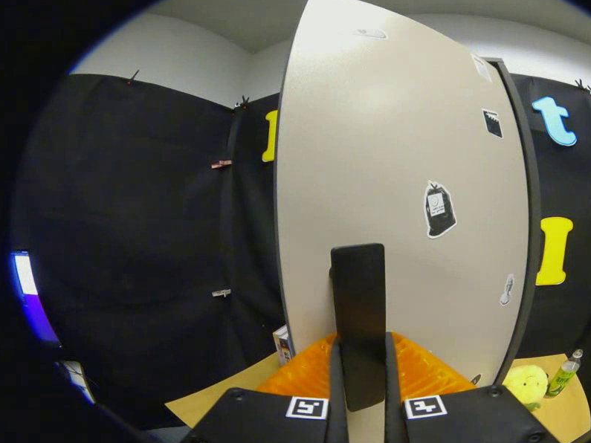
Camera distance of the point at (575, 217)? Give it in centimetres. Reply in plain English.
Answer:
40.6 cm.
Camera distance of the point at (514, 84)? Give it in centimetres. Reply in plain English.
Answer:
19.7 cm.
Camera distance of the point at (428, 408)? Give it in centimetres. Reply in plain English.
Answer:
4.7 cm.
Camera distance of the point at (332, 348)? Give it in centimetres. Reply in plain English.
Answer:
11.1 cm.
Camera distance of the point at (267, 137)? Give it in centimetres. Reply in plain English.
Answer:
97.7 cm.
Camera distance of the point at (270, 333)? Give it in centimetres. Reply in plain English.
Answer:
106.5 cm.
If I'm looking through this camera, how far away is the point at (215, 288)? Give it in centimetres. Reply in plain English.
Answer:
Depth: 106.4 cm.
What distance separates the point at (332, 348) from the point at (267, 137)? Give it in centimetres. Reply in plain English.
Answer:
My estimate is 100.1 cm.
